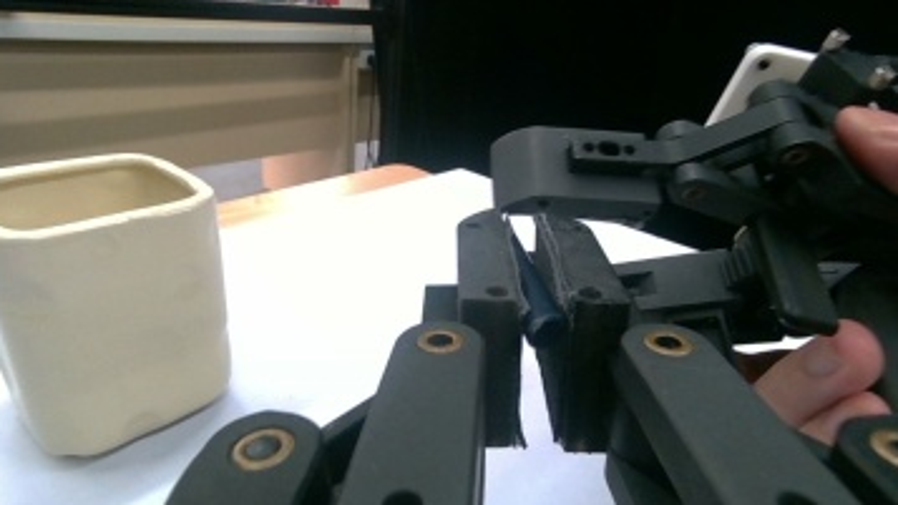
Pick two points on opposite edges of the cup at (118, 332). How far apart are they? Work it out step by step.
True size ≈ 12.7 cm
Endpoints: (69, 161), (148, 432)
Size in pixels = √((148 − 69)² + (432 − 161)²) = 282 px
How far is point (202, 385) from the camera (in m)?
0.253
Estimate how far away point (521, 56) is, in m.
1.252
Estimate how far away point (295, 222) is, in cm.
47.4
